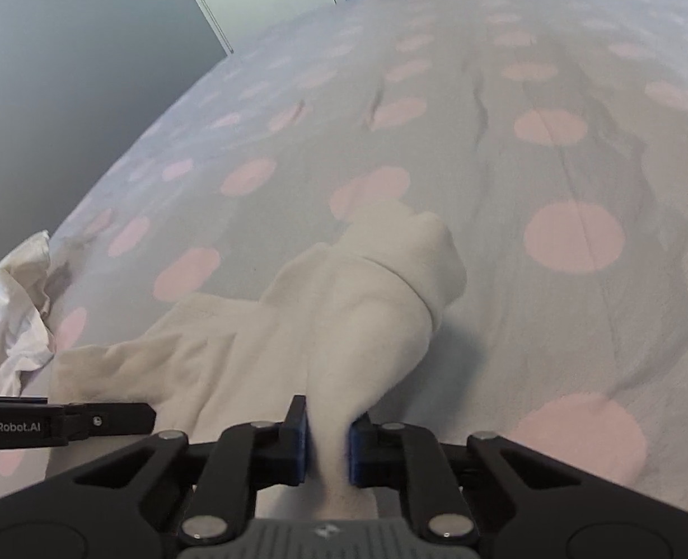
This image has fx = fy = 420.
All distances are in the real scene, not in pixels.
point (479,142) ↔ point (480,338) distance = 211mm
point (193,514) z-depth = 57mm
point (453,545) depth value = 52mm
